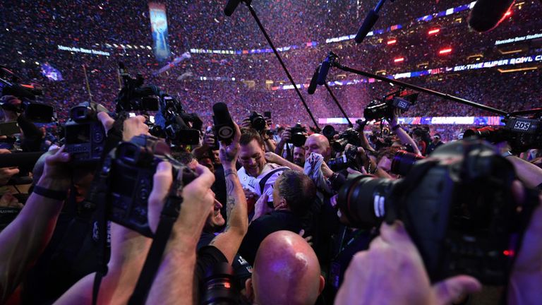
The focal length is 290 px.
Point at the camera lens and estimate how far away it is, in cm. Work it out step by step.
Position in the image: (365, 200)
Edges: (345, 215), (393, 180)
Size in the image = sqrt((393 - 345)^2 + (215 - 180)^2) = 59 px
Actual size: about 7.9 cm
Distance = focal length * actual size / size in the image = 290 * 7.9 / 59 = 38.8 cm
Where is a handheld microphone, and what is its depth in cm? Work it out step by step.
Position in the image: (223, 122)
Edges: (218, 102), (227, 142)
Size in the image = sqrt((227 - 218)^2 + (142 - 102)^2) = 41 px
Actual size: about 10.0 cm
Distance = focal length * actual size / size in the image = 290 * 10.0 / 41 = 70.7 cm
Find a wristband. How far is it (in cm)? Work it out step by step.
Position in the image: (50, 193)
Edges: (32, 189), (65, 196)
Size in the image = sqrt((65 - 32)^2 + (196 - 189)^2) = 34 px
Actual size: about 6.9 cm
Distance = focal length * actual size / size in the image = 290 * 6.9 / 34 = 58.9 cm
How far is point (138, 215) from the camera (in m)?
0.416
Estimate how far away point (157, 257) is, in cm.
40.5
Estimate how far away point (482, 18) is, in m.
0.740
